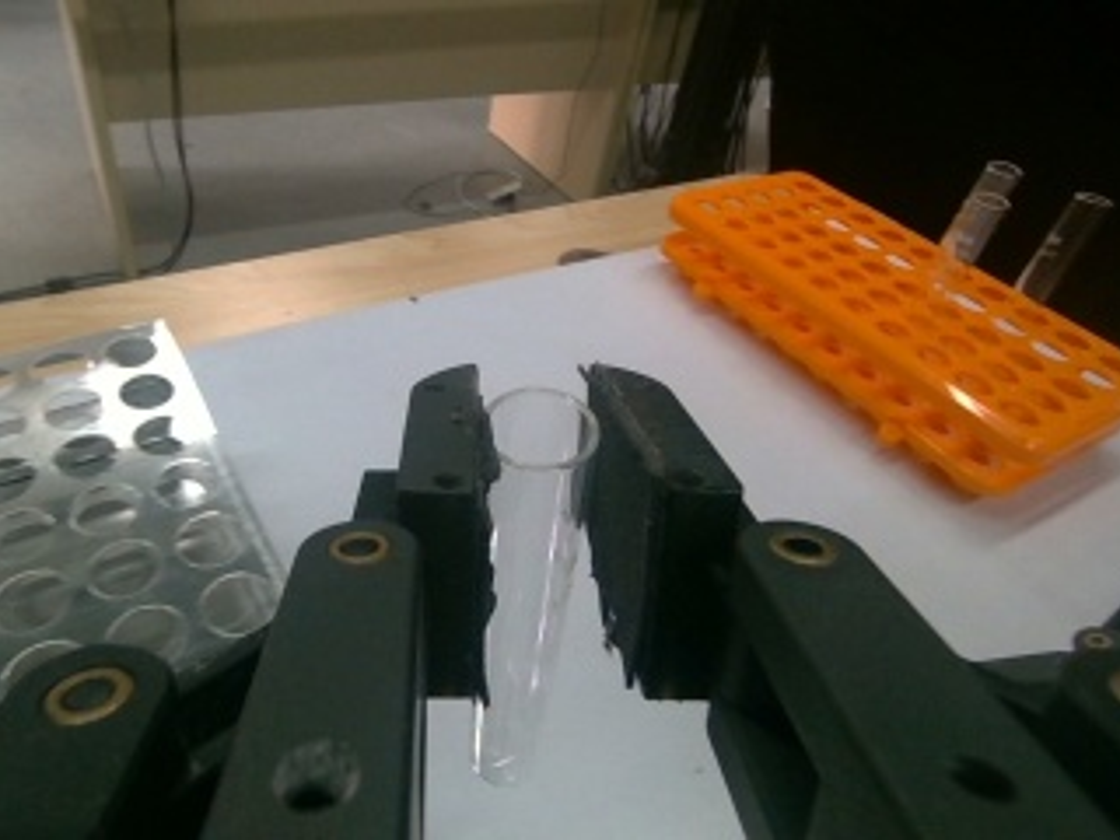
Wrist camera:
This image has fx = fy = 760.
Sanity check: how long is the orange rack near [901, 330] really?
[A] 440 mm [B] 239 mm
B

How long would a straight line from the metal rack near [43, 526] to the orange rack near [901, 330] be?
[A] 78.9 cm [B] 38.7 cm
B

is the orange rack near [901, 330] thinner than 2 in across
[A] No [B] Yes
A

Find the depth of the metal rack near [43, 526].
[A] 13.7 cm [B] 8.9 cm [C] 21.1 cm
C

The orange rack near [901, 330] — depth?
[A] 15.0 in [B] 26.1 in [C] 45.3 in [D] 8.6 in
A

